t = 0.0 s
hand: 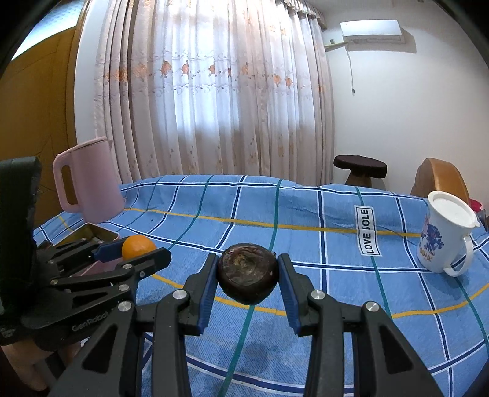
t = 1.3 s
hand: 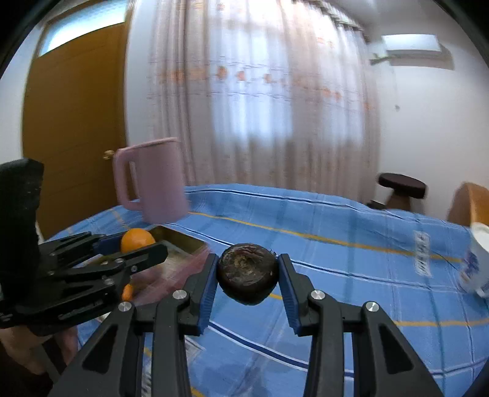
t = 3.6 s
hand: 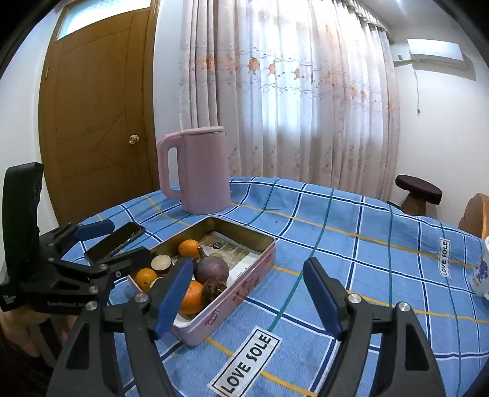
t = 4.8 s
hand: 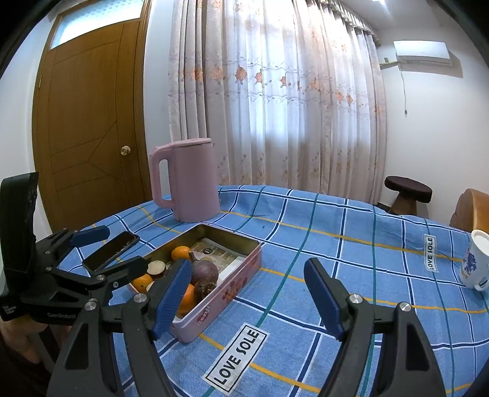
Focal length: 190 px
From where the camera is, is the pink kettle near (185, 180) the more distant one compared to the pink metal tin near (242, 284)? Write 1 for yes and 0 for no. 1
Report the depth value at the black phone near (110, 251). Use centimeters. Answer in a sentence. The estimated depth of the black phone near (110, 251) from the camera is 35 cm.
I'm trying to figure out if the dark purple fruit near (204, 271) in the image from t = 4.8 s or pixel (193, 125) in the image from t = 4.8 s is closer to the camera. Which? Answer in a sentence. Measured from the camera, the closer of the dark purple fruit near (204, 271) in the image from t = 4.8 s and pixel (193, 125) in the image from t = 4.8 s is the dark purple fruit near (204, 271) in the image from t = 4.8 s.
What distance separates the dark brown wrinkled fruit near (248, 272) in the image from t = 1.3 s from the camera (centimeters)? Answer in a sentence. The distance from the camera to the dark brown wrinkled fruit near (248, 272) in the image from t = 1.3 s comes out to 11 cm.
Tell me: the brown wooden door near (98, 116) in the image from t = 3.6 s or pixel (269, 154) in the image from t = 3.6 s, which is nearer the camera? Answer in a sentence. Checking the brown wooden door near (98, 116) in the image from t = 3.6 s against pixel (269, 154) in the image from t = 3.6 s, the one with less depth is the brown wooden door near (98, 116) in the image from t = 3.6 s.
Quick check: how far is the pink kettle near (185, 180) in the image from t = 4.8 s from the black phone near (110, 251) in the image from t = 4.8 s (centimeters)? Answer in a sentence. Measured in 3D, the distance from the pink kettle near (185, 180) in the image from t = 4.8 s to the black phone near (110, 251) in the image from t = 4.8 s is 26 cm.
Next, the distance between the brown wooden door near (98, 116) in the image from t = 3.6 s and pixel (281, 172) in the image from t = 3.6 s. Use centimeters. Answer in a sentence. The actual distance between the brown wooden door near (98, 116) in the image from t = 3.6 s and pixel (281, 172) in the image from t = 3.6 s is close to 127 cm.
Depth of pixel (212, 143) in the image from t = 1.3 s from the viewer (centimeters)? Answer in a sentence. Pixel (212, 143) in the image from t = 1.3 s appears at a camera distance of 107 cm.
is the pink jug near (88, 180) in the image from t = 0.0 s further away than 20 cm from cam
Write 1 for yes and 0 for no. 1
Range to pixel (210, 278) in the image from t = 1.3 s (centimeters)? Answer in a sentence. The distance between the lens and pixel (210, 278) in the image from t = 1.3 s is 9 cm.
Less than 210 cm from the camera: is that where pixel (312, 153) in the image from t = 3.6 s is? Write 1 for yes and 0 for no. 1
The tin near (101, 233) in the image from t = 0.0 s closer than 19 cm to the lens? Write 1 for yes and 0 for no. 0
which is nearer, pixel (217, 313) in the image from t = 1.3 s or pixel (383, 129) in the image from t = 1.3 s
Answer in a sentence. Between pixel (217, 313) in the image from t = 1.3 s and pixel (383, 129) in the image from t = 1.3 s, the one closer to the camera is pixel (217, 313) in the image from t = 1.3 s.
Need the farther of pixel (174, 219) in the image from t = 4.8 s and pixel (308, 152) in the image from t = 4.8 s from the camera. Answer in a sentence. Comparing pixel (174, 219) in the image from t = 4.8 s with pixel (308, 152) in the image from t = 4.8 s, the object at greater depth is pixel (308, 152) in the image from t = 4.8 s.
